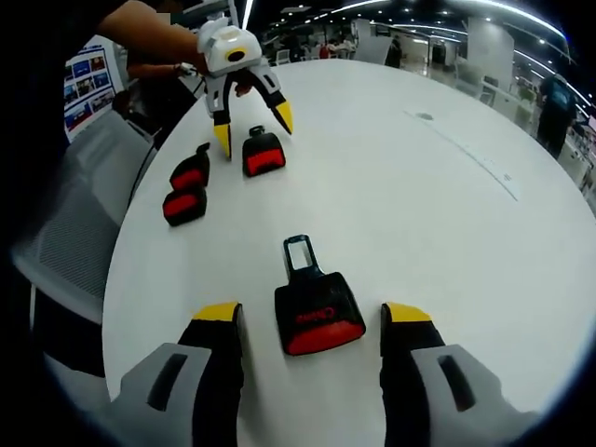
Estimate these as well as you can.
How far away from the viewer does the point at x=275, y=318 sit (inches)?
From the lens, the point at x=275, y=318 is about 5 inches away.
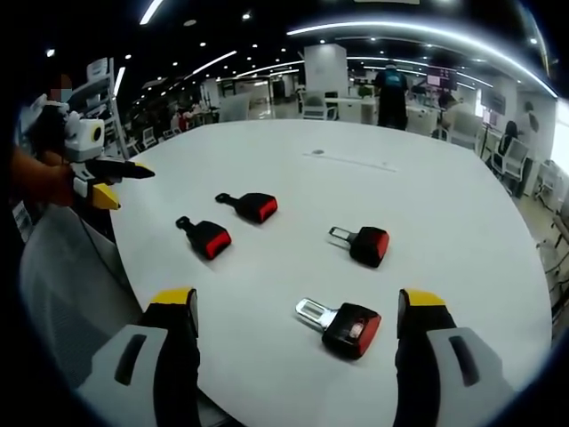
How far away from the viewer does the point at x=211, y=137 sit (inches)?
From the lens, the point at x=211, y=137 is about 44 inches away.
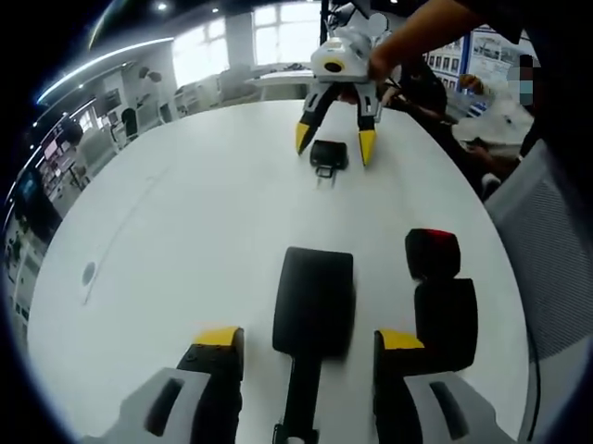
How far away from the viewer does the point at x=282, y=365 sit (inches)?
From the lens, the point at x=282, y=365 is about 5 inches away.
